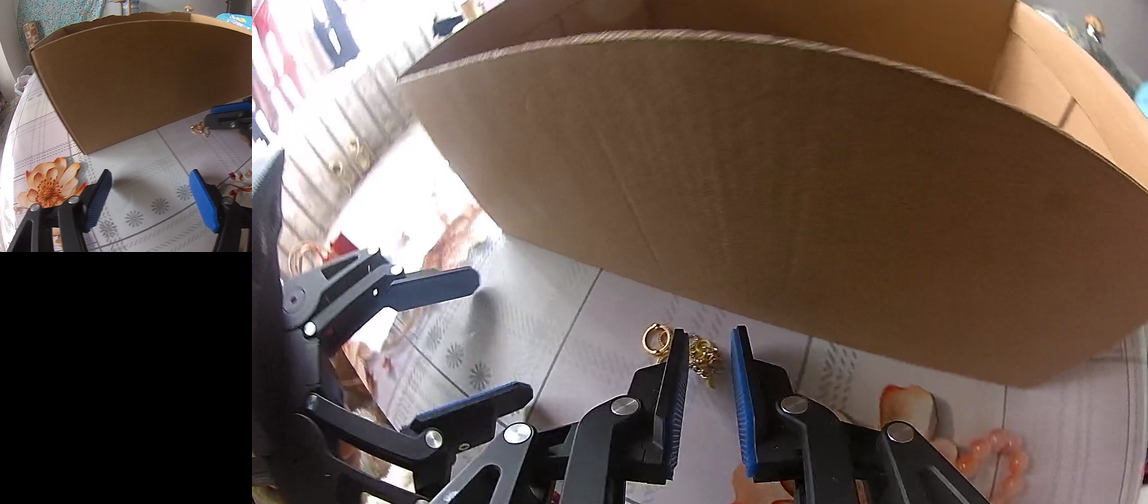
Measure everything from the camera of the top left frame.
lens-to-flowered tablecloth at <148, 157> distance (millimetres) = 134
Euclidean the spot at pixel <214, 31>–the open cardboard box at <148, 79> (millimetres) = 70
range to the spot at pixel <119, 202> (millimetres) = 109
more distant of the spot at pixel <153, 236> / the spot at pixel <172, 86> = spot at pixel <172, 86>
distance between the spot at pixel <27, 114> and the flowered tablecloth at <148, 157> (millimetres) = 223
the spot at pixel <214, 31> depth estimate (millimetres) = 79
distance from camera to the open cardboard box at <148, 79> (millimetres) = 103
